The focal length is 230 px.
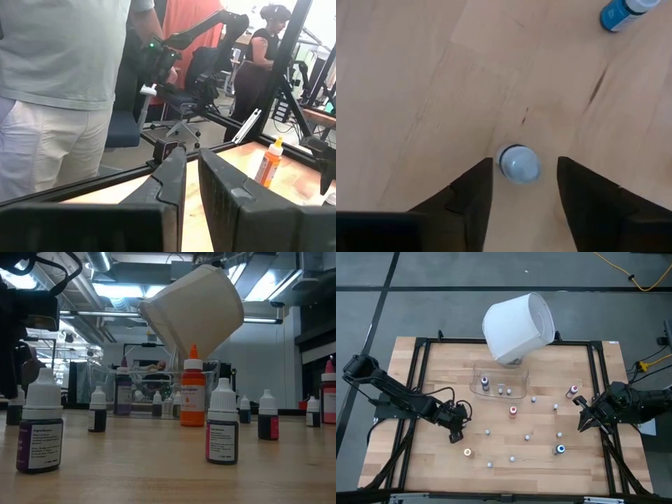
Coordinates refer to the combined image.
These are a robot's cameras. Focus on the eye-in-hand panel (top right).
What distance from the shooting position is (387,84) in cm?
12.9

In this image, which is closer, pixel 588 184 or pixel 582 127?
pixel 588 184

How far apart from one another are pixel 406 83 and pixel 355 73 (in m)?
0.029

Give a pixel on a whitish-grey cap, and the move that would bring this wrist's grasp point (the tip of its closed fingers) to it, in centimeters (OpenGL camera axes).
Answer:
[516, 163], offset (-0.1, 0.1, -0.8)

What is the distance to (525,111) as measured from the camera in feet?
0.461

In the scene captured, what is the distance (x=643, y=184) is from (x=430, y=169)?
13.7 cm

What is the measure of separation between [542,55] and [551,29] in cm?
1.8

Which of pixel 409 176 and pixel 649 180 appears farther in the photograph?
pixel 649 180

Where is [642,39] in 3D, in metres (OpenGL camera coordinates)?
(0.093, 0.059, -0.155)

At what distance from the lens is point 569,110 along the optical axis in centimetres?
14.5

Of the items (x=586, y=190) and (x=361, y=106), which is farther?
(x=361, y=106)

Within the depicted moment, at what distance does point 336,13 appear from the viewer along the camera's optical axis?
127 millimetres

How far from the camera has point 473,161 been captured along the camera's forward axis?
0.441 feet

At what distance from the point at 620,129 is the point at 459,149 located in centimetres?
10.5

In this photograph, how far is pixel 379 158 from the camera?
0.416 ft

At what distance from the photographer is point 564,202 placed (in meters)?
0.096

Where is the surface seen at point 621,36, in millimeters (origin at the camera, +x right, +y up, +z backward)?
(78, 60, -153)

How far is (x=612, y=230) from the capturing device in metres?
0.064
